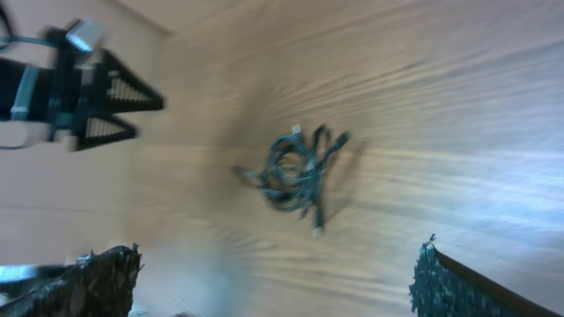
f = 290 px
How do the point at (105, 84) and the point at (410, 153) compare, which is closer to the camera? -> the point at (105, 84)
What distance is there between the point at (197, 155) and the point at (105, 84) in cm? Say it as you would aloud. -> forty-one centimetres
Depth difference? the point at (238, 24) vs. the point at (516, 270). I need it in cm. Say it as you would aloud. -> forty-two centimetres
